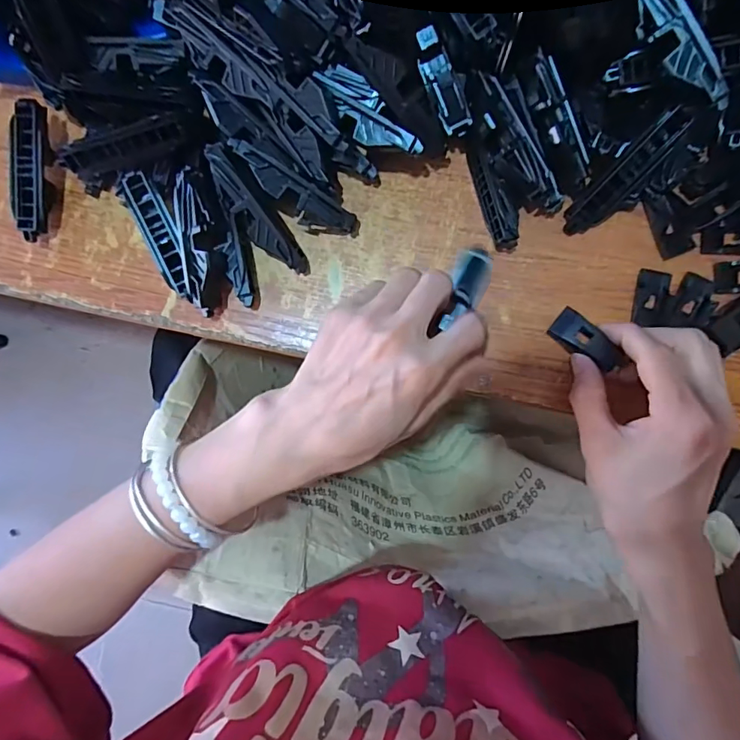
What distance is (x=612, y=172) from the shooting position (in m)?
0.267

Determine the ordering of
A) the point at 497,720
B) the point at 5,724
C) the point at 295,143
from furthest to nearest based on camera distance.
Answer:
the point at 295,143, the point at 497,720, the point at 5,724

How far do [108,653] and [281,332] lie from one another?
912 mm

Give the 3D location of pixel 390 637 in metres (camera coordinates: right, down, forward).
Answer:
(0.012, 0.156, 0.278)

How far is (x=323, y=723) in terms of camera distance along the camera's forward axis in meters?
0.228

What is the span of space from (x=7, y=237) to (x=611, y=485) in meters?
0.386

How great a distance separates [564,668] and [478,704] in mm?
144

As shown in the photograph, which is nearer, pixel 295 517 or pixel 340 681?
pixel 340 681

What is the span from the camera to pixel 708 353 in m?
0.240

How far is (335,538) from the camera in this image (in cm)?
36.8

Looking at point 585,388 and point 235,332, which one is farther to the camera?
point 235,332

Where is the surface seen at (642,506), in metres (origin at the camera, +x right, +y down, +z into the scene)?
(0.130, 0.065, 0.226)

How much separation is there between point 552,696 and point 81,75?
1.629ft

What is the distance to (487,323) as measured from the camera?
0.959 feet

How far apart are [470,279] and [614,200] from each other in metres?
0.095

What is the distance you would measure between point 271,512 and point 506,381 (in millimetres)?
195

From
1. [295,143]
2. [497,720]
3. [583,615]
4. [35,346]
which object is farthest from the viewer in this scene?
[35,346]

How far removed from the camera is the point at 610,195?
276 millimetres

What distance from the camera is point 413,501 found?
1.526 ft

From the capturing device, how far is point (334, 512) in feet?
1.269

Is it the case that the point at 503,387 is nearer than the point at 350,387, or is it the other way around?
the point at 350,387

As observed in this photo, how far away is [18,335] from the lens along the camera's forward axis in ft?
2.942

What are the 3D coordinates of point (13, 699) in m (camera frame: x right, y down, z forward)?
(-0.153, 0.141, 0.205)
